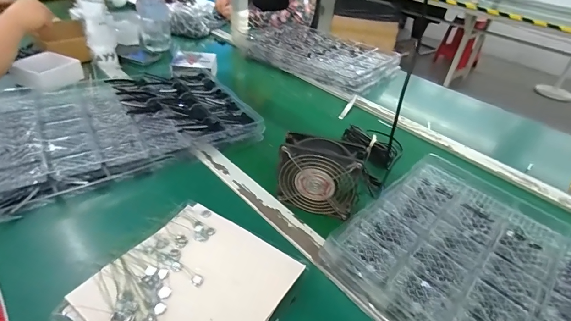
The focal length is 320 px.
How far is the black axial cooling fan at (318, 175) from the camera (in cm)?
48.8
